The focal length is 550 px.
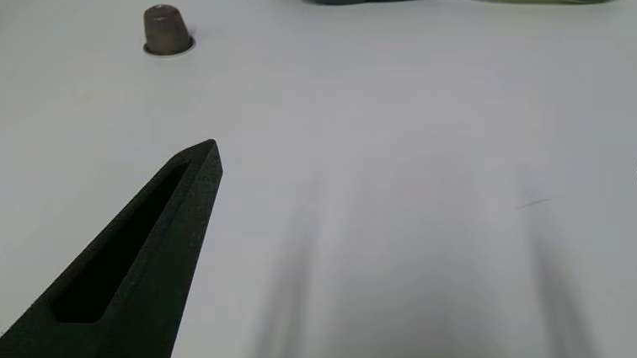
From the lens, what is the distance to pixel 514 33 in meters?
0.39

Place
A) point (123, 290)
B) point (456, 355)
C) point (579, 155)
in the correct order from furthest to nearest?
point (579, 155), point (456, 355), point (123, 290)

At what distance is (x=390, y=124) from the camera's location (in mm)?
309

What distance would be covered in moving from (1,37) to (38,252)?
0.22 m

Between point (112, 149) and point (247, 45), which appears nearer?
point (112, 149)

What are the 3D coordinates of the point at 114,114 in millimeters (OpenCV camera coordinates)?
(-117, -37, 329)

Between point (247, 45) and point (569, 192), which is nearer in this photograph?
point (569, 192)

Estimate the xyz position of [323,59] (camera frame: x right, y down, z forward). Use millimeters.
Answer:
(4, -80, 367)

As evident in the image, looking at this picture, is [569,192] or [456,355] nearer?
[456,355]

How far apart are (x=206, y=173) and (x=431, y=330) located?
0.404 ft

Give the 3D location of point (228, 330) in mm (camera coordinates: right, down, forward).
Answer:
(-34, 58, 214)

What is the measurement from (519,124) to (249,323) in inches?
7.45

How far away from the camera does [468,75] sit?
1.134 feet

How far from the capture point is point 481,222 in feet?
0.82

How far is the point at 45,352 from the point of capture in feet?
0.27

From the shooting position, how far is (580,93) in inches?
12.80

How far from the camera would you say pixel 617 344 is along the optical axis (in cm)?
19.8

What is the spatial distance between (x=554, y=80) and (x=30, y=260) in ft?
1.01

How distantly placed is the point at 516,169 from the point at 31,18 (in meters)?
0.37

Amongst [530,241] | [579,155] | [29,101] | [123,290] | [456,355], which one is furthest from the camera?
[29,101]

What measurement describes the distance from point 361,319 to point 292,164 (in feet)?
0.33

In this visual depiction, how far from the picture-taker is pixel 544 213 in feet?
0.82

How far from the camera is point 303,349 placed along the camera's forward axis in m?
0.21
